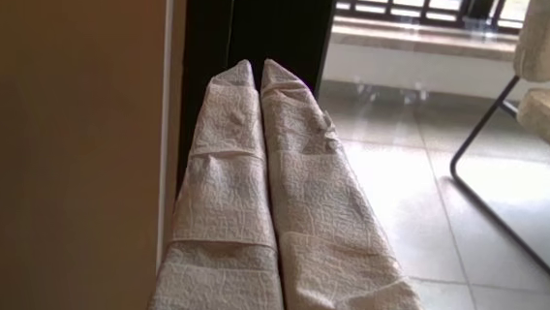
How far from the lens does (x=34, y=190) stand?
447 mm

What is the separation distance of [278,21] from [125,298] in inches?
10.21

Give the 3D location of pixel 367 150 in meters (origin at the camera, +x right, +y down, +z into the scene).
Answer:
(0.295, -0.012, 2.110)

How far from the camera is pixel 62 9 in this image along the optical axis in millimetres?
365

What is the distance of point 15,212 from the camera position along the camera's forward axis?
461mm

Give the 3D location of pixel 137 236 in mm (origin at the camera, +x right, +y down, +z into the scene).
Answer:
(-103, 62, 472)

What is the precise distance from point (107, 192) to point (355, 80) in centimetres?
193.0

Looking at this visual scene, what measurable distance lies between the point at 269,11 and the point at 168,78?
13.7 centimetres

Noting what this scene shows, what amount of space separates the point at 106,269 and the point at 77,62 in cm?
18.5

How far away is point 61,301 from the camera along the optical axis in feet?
1.70

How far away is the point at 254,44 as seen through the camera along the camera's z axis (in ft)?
1.75

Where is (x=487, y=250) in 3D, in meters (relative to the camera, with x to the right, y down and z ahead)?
(0.580, 0.263, 1.836)

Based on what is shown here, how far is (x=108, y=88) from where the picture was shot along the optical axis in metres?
0.40

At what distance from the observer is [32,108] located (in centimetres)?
40.6

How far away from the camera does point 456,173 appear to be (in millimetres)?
2070

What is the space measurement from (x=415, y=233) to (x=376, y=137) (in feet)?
1.44

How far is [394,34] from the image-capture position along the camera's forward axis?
7.278ft

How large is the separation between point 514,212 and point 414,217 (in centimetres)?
30.7
